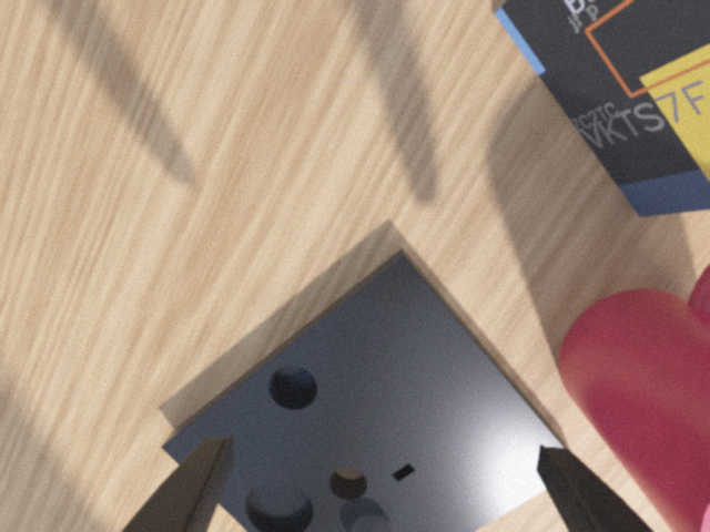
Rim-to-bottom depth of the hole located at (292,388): 0.5 inches
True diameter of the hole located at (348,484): 0.7 inches
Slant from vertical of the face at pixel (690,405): 0 degrees
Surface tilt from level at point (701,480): 90 degrees
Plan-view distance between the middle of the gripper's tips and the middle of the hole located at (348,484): 2.6 inches
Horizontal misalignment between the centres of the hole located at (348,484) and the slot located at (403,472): 1.1 inches
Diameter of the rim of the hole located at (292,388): 0.9 inches
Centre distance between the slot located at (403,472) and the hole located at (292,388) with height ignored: 2.6 inches
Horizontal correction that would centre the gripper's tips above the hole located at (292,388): 1.7 inches
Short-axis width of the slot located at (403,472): 0.2 inches
